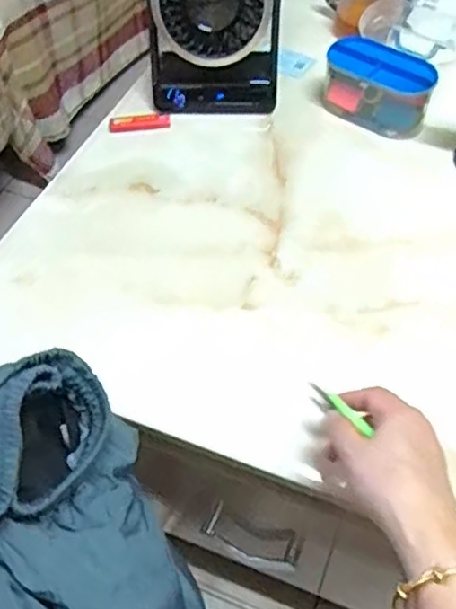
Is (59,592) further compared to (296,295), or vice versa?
(296,295)

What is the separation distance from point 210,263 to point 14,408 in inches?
12.62

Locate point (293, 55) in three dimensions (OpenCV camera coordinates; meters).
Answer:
(0.097, -0.367, 0.912)

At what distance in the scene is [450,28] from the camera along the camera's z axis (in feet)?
2.964

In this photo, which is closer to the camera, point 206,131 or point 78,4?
point 206,131

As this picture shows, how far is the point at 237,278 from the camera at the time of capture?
0.652m

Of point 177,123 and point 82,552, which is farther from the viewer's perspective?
point 177,123

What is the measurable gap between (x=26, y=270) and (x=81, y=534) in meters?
0.317

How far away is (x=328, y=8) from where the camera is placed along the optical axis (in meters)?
0.963

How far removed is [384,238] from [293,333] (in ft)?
0.557

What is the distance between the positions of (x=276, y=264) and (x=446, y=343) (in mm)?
190

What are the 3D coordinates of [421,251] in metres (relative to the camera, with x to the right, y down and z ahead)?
(0.213, -0.059, 0.684)

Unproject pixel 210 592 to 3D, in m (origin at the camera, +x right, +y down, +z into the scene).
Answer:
(-0.024, 0.400, 0.858)

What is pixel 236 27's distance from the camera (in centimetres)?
75.1

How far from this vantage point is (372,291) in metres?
0.647

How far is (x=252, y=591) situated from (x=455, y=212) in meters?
0.580

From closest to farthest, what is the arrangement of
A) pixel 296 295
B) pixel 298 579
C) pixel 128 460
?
pixel 128 460 < pixel 296 295 < pixel 298 579

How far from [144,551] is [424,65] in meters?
0.639

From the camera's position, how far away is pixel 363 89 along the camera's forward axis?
2.547 feet

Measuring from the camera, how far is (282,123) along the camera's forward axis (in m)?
0.825

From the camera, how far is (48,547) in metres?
0.418

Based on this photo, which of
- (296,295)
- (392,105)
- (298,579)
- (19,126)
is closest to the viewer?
(296,295)

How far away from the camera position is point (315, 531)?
0.888 metres
